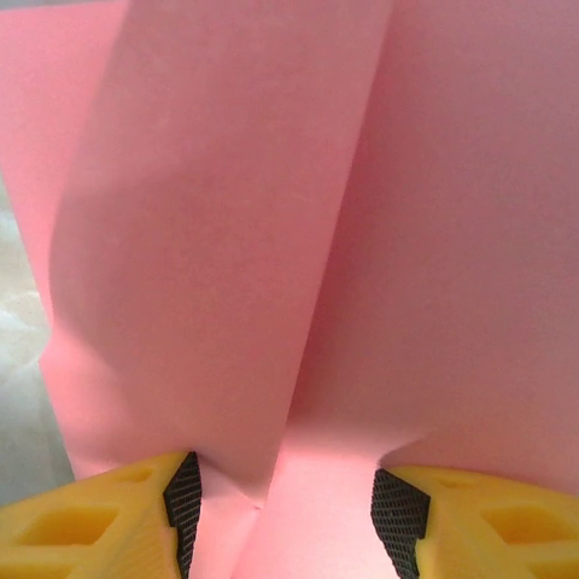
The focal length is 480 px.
required lateral move for the paper seen at <461, 325> = Right.
tool-frame up/down offset to the paper seen at <461, 325> = Up 1.4 in.
